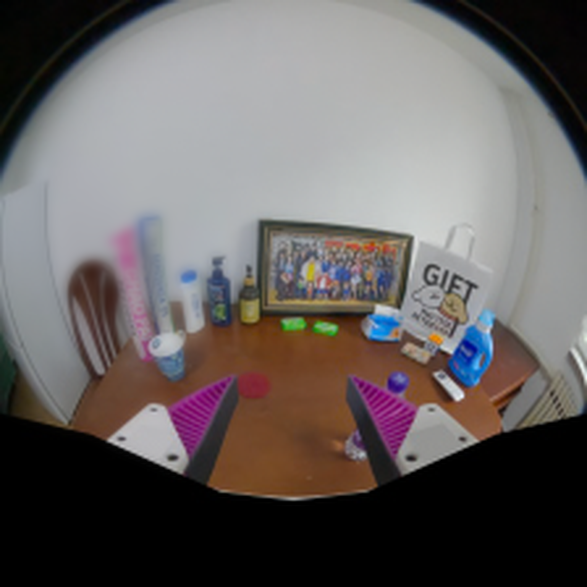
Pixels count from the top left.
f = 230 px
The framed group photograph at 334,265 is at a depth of 84cm.
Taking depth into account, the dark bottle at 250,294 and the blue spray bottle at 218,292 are 10cm apart.
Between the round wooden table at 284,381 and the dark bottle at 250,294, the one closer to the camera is the round wooden table.
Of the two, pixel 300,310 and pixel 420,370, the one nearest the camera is pixel 420,370.
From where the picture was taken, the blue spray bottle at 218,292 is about 70cm away.
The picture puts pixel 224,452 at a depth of 36cm.
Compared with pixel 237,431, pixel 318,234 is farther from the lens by 39cm.
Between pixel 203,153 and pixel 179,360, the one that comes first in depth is pixel 179,360.
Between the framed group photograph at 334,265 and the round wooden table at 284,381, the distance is 46cm.
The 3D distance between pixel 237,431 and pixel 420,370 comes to 56cm.
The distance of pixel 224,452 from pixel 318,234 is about 73cm.
